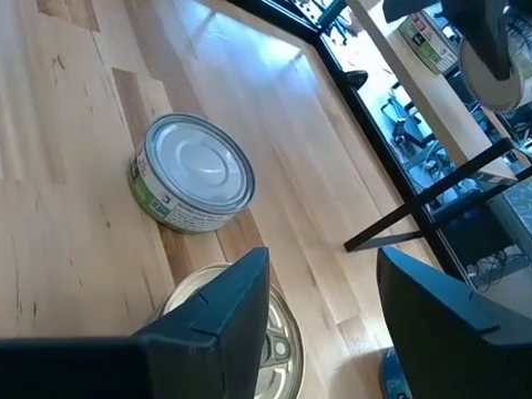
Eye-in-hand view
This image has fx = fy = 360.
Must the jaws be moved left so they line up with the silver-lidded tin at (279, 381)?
yep
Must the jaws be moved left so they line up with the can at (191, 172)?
yep
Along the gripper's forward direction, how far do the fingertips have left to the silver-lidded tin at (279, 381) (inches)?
1.8 in
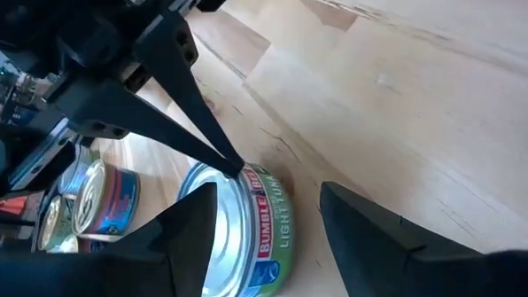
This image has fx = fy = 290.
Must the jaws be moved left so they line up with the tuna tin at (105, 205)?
yep
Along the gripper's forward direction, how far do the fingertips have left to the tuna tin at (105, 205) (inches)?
6.5 in
